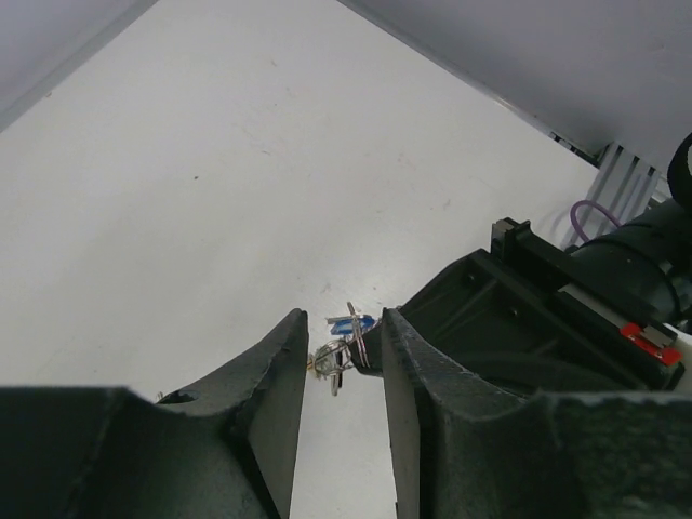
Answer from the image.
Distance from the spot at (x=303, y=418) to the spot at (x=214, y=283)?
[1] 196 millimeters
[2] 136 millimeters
[1] 196 millimeters

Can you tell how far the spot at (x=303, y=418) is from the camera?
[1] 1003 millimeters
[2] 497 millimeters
[2] 497 millimeters

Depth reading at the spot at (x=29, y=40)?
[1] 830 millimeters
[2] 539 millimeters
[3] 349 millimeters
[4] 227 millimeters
[2] 539 millimeters

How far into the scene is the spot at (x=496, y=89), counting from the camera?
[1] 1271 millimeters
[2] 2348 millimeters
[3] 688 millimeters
[3] 688 millimeters

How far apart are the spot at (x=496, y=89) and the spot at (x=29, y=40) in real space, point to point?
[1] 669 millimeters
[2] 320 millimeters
[1] 669 millimeters

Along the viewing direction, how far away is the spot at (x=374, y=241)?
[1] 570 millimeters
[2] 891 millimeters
[1] 570 millimeters

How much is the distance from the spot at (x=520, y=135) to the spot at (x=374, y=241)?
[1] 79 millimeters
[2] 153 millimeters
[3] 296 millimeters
[3] 296 millimeters

